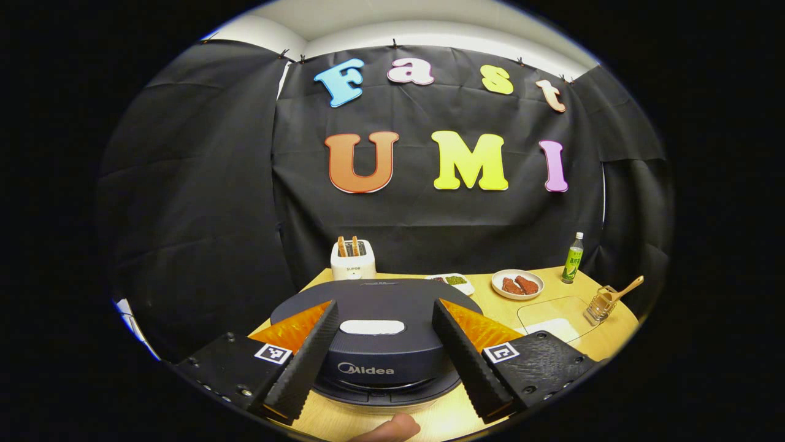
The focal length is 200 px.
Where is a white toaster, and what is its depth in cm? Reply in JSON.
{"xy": [352, 261], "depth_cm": 50.2}
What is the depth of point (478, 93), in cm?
68.8
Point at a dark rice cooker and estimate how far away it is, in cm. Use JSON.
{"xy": [375, 356], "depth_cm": 9.8}
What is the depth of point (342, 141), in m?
0.78
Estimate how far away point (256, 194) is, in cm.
69.0
